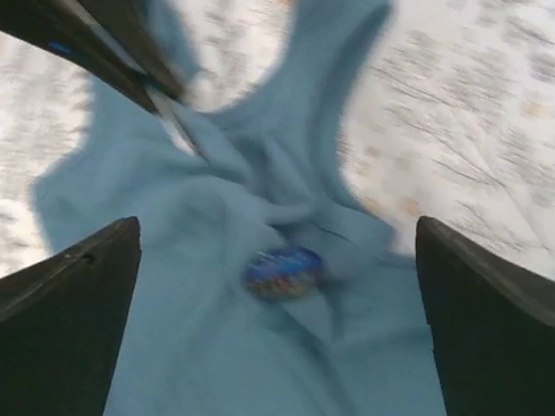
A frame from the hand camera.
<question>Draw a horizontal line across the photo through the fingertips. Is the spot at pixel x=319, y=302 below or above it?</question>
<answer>Below</answer>
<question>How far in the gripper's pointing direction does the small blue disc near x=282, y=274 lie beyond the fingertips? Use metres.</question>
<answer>Around 0.049 metres</answer>
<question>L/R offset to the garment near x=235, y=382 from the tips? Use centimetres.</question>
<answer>2.9 centimetres to the left</answer>
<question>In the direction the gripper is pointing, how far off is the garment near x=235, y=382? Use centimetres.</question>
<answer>Around 2.6 centimetres</answer>
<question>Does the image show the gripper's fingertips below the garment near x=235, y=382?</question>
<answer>No</answer>
